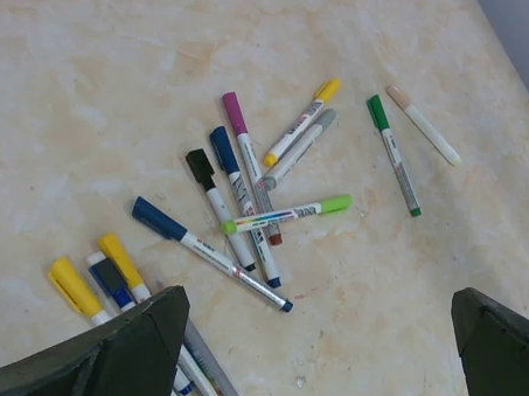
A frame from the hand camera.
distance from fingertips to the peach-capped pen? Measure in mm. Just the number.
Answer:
434
